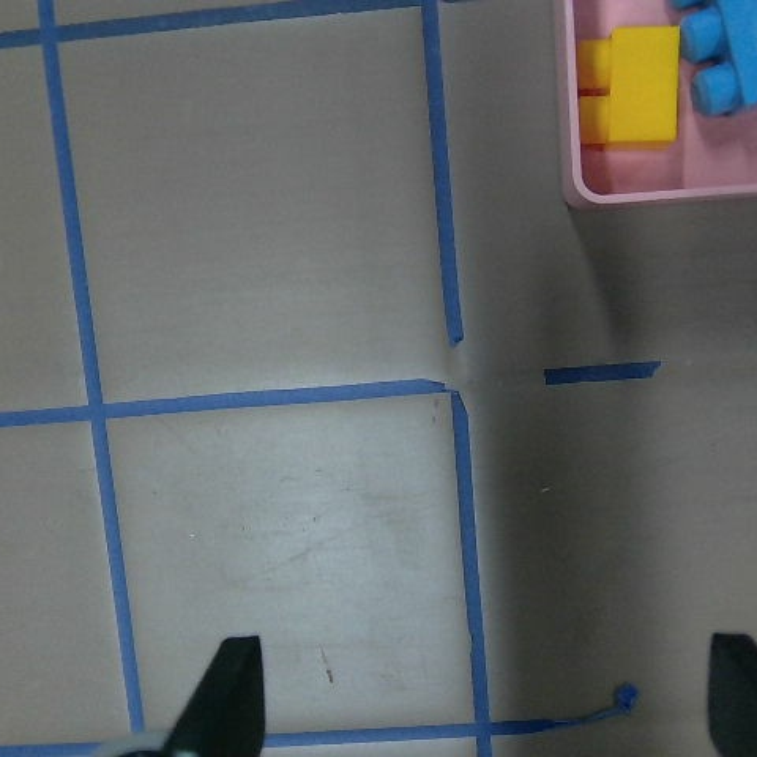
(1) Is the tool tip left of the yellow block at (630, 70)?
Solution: Yes
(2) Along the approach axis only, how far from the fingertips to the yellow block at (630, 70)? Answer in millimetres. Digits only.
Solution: 283
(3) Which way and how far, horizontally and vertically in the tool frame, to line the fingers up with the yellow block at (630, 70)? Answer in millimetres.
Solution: right: 101; up: 208
